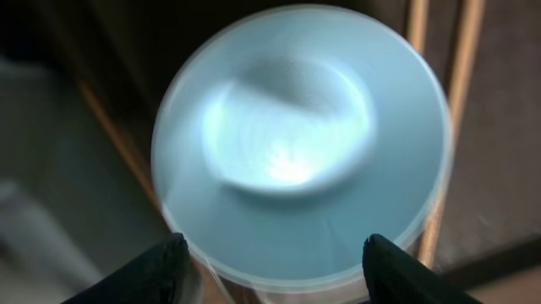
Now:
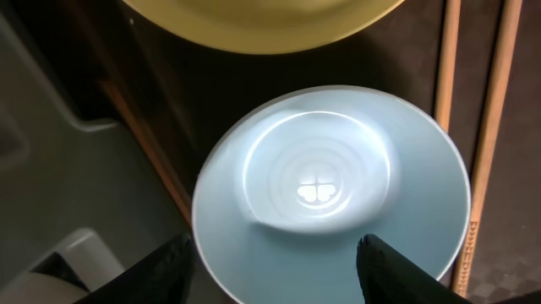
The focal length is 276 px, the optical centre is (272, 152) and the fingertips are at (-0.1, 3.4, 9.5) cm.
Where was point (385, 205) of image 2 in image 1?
[363, 158]
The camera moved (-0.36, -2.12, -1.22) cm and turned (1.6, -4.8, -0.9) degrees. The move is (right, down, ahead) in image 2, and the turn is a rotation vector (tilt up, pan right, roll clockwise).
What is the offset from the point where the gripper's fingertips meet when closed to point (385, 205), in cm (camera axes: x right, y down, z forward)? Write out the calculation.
Match in image 1: (363, 158)
Lens distortion: small
Corrected for the turn = (363, 158) rotated by (-1.6, 4.8, 0.9) degrees = (389, 168)
Disparity in y = 168 − 205 = -37 px
Pixels from centre = 168 − 152 = 16 px
Depth = (focal length × move down − pixels from centre × move ahead) ÷ disparity = (276 × (-2.12) − 16 × (-1.22)) ÷ (-37) = (-585.12 − (-19.52)) ÷ (-37) = -565.6 ÷ (-37) = 15.3 cm
Right of the camera = (x − centre x) × depth ÷ focal length = (385 − 272) × 15.3 ÷ 276 = 6.3 cm
Down from the camera = (y − centre y) × depth ÷ focal length = (205 − 152) × 15.3 ÷ 276 = 2.9 cm
From the fingertips = (right, down, depth) − fingertips = (6.3, 2.9, 15.3) − (-0.1, 3.4, 9.5) = (6.4, -0.5, 5.8) cm
Between the fingers? no
